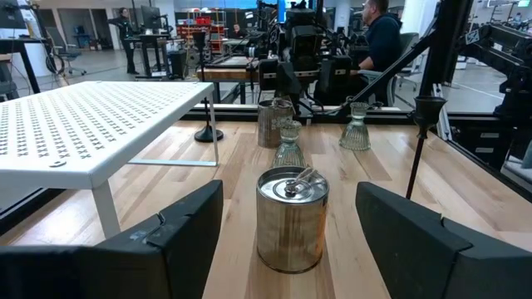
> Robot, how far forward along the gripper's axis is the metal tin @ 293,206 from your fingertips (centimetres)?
12.6
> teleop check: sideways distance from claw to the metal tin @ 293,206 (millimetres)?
right by 13
